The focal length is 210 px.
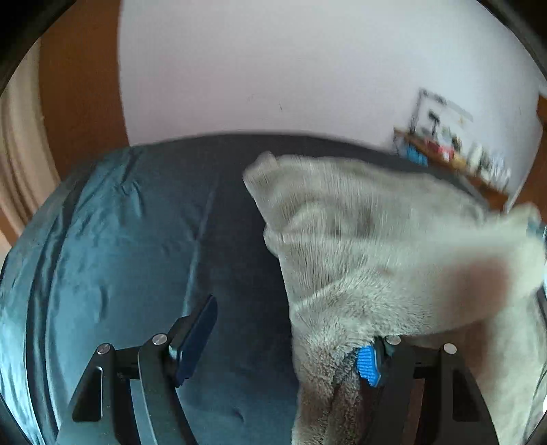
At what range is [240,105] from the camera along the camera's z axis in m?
1.17

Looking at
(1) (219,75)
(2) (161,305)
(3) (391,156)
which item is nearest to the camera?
(2) (161,305)

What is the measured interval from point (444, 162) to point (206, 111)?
5.498 ft

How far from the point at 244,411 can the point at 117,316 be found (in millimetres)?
130

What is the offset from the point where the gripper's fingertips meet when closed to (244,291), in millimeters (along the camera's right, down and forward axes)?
(-27, 7, 39)

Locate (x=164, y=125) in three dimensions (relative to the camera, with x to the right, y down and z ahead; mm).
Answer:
(-816, -835, 1203)

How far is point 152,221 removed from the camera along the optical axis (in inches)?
8.53

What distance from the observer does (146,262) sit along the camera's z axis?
179mm

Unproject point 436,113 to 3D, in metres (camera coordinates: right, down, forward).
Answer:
(1.303, -1.042, 1.114)

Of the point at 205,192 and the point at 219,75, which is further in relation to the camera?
the point at 219,75

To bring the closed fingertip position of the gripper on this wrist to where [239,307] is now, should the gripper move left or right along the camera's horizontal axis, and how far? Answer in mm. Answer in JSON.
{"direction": "left", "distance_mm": 29}

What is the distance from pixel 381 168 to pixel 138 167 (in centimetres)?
45.7

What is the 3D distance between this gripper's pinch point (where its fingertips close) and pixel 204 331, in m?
0.06

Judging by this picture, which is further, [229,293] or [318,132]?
[318,132]

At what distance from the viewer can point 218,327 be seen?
146 mm

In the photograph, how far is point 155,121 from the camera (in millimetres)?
1163

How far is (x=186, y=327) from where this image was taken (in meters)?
0.08

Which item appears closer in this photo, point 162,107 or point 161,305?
point 161,305

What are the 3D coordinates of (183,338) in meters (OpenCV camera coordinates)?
(-0.036, 0.038, 0.070)

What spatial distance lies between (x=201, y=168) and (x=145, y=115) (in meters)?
1.41

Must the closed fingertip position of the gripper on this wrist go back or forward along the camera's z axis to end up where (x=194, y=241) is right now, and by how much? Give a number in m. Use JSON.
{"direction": "forward", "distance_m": 0.072}

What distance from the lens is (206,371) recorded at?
121mm

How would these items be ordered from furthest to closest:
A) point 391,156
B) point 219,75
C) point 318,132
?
point 318,132, point 219,75, point 391,156

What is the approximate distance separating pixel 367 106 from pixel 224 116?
100.6 cm

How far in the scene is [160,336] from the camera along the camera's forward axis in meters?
0.07

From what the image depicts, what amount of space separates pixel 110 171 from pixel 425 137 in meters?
1.86

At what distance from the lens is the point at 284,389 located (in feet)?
0.39
